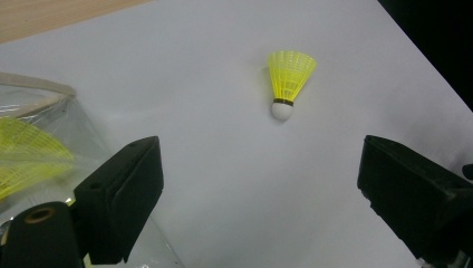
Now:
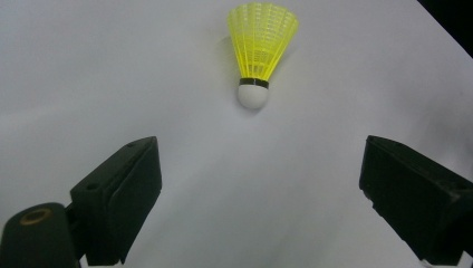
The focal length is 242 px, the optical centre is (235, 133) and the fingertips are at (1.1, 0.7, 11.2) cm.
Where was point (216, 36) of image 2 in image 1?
[258, 67]
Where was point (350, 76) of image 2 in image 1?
[354, 100]
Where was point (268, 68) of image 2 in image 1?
[293, 93]
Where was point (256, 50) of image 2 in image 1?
[286, 81]
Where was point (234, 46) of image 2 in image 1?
[272, 76]
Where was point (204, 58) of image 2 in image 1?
[250, 82]
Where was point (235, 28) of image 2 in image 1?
[274, 65]
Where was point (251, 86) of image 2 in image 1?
[281, 104]
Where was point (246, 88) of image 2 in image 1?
[278, 105]
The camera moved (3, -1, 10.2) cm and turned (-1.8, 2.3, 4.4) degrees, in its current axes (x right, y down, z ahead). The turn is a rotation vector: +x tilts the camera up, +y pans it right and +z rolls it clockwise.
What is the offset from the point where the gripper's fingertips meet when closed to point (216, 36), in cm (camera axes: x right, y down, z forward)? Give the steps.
Match in image 1: (258, 67)
Lens distortion: small
Without the rotation = (258, 67) rotated by (1.8, -2.3, -4.4) degrees = (243, 58)
Shift in x = 243 - 216 = 27 px
Pixels from centre = 243 - 235 = 8 px
Depth = (focal length * move right - pixels from centre * move ahead) / shift = (242 * 3 - 8 * 10.2) / 27 = (726 - 81.6) / 27 = 644.4 / 27 = 23.9 cm
Right of the camera = (x - centre x) * depth / focal length = (216 - 235) * 23.9 / 242 = -1.9 cm
Down from the camera = (y - centre y) * depth / focal length = (36 - 133) * 23.9 / 242 = -9.6 cm
From the fingertips = (right, down, depth) - fingertips = (-1.9, -9.6, 23.9) - (1.1, 0.7, 11.2) = (-3.0, -10.3, 12.7) cm
Is that point where the fingertips would close? no
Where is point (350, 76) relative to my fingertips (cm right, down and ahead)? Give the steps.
Match in image 1: (354, 100)
Lens distortion: small, but the point shifts too little to triangulate reliably
Estimated depth ~ 28.0 cm
Right of the camera = (x - centre x) * depth / focal length = (350 - 235) * 28.0 / 242 = 13.3 cm
Down from the camera = (y - centre y) * depth / focal length = (76 - 133) * 28.0 / 242 = -6.6 cm
From the fingertips = (right, down, depth) - fingertips = (13.3, -6.6, 28.0) - (1.1, 0.7, 11.2) = (12.2, -7.3, 16.8) cm
Is that point where the fingertips would close? no
